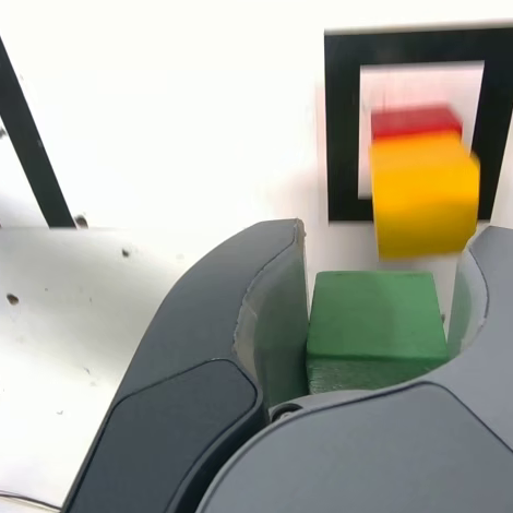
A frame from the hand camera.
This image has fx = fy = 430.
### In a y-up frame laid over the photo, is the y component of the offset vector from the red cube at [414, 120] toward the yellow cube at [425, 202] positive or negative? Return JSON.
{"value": "negative"}

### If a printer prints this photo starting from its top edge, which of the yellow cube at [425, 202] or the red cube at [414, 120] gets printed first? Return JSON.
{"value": "the red cube"}

